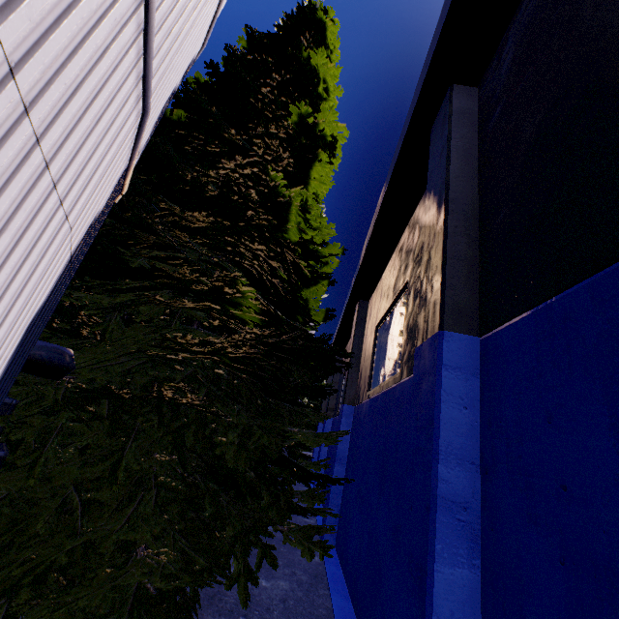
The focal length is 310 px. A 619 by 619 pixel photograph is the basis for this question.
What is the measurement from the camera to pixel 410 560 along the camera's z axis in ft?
11.5

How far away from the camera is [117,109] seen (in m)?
2.25

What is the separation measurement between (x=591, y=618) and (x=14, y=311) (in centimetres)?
407

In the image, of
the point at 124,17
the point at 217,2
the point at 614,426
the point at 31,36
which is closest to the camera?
the point at 31,36

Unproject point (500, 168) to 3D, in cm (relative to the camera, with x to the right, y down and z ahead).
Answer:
(263, -194, 426)

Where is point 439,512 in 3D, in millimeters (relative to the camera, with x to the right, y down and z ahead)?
(1350, 2103, 3213)

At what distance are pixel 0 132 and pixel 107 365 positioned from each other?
4113 millimetres

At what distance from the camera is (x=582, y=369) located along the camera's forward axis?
233cm

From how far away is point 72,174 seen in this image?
1968 mm

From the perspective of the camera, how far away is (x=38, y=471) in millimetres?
3531

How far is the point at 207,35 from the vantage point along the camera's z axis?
16.1 ft

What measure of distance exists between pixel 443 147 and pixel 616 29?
9.40ft

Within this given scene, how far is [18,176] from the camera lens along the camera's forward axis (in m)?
1.47

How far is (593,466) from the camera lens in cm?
210

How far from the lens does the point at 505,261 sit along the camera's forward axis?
368 centimetres

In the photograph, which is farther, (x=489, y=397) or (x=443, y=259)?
(x=443, y=259)

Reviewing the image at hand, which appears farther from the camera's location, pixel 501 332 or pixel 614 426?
pixel 501 332

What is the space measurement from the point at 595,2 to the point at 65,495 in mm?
7941

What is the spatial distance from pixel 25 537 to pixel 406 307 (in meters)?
7.60

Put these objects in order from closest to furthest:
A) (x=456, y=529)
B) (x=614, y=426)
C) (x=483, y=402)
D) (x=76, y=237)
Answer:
(x=614, y=426) < (x=76, y=237) < (x=456, y=529) < (x=483, y=402)

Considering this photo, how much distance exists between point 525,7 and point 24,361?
7773 mm

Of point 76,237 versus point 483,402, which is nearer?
point 76,237

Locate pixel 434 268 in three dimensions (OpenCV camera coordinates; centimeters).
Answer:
(188, -62, 465)
